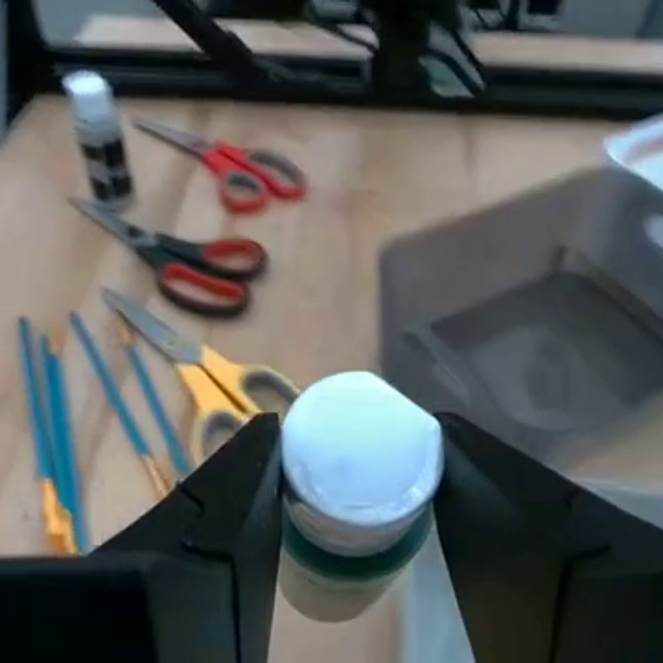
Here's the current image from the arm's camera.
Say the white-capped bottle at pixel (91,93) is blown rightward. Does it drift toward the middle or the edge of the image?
the middle
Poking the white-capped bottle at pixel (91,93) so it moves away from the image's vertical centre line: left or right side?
right
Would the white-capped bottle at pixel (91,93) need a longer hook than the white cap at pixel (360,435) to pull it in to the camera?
yes
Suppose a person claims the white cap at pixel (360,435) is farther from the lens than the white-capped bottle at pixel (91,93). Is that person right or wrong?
wrong
